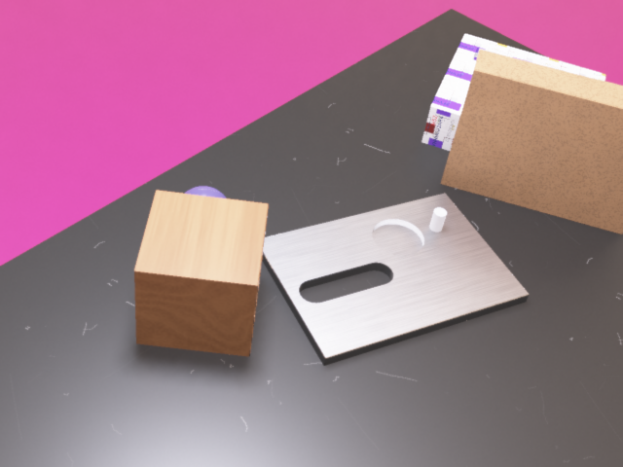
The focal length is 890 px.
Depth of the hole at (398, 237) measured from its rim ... 5 millimetres
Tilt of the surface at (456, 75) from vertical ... 90 degrees
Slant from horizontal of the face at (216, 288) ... 90 degrees
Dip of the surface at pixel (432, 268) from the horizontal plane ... 0 degrees
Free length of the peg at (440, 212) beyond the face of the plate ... 17 millimetres
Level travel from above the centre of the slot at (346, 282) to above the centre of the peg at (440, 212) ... 102 millimetres
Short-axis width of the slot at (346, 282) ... 23 millimetres
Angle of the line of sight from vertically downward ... 47 degrees
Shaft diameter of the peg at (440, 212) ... 10 millimetres
